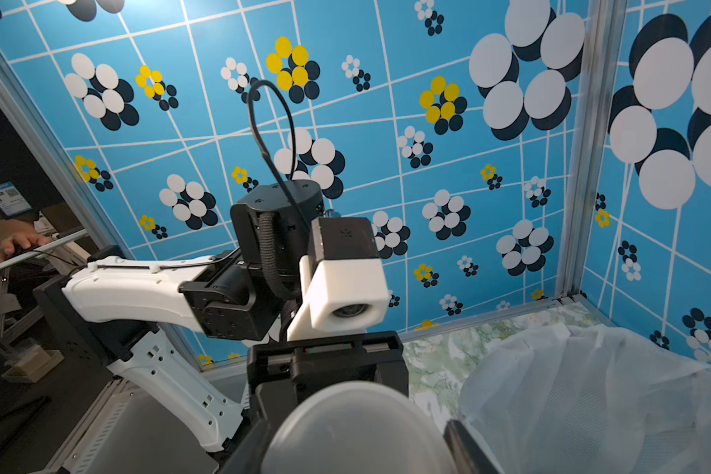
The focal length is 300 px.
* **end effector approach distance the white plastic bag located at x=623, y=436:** 16.5 cm
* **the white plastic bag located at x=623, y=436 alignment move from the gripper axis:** right 30.6 cm and down 22.6 cm
